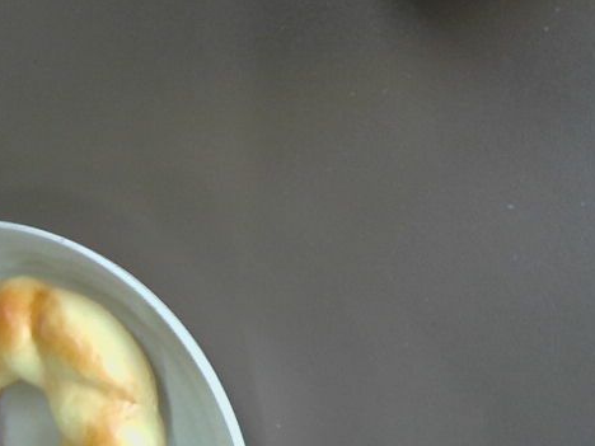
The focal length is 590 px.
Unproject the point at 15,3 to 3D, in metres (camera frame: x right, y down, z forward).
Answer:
(-0.112, -0.087, 0.234)

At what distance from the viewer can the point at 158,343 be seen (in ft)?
0.707

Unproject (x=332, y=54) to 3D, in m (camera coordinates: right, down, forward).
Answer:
(0.012, -0.059, 0.201)

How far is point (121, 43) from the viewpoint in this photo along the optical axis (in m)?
0.222

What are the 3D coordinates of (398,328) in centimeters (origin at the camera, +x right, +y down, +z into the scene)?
(3.4, 3.5, 19.6)

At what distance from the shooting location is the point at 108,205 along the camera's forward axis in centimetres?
22.4

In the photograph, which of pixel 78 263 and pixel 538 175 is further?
pixel 78 263

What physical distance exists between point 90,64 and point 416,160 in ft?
0.422

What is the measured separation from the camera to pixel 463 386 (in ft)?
0.625

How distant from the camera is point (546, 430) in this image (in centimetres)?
18.4

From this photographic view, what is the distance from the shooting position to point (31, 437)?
0.771 ft

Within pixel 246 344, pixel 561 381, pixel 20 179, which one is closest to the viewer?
pixel 561 381

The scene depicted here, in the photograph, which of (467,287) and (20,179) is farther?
(20,179)

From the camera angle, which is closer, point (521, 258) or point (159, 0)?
point (521, 258)

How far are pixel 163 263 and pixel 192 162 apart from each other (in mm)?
39

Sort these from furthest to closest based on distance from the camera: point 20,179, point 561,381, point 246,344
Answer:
point 20,179
point 246,344
point 561,381

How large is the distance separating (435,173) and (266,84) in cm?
6.7

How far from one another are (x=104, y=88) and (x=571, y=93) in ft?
0.542

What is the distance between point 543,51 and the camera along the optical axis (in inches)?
7.22

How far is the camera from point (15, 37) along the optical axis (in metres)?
0.234

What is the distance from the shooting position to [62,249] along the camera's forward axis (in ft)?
0.697

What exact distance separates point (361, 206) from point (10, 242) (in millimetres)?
128

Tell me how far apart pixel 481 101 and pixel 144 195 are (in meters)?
0.124
